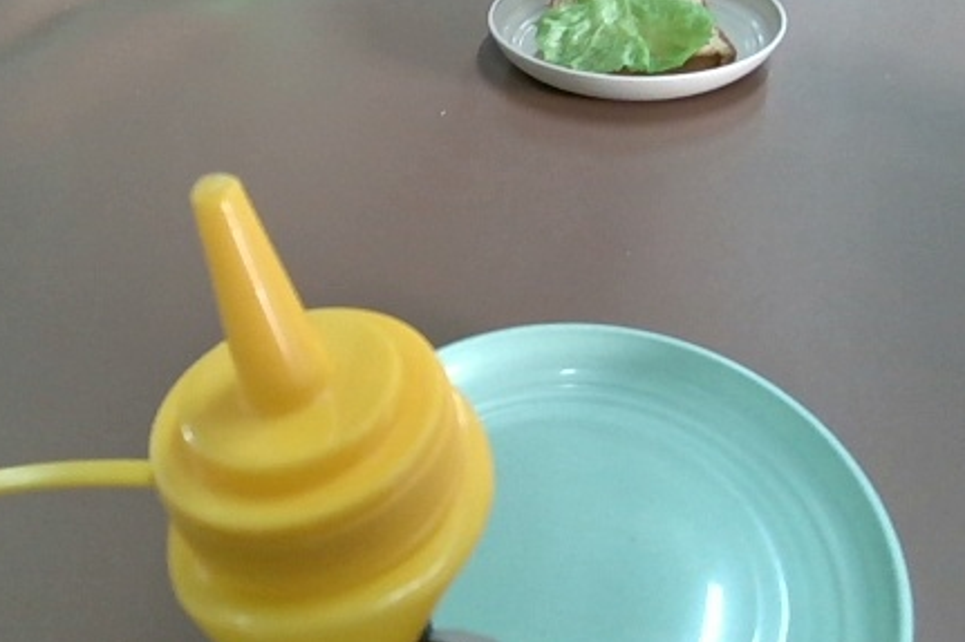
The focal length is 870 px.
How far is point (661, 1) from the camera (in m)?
0.557
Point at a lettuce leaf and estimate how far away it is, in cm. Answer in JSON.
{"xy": [621, 16], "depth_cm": 55.9}
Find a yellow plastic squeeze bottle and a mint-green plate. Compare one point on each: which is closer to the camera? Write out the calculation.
Yellow plastic squeeze bottle: pixel (323, 464), depth: about 9.8 cm
Mint-green plate: pixel (686, 537), depth: about 30.4 cm
Comparison: 9.8 < 30.4
Closer: yellow plastic squeeze bottle
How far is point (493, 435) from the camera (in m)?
0.344
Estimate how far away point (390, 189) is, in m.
0.493
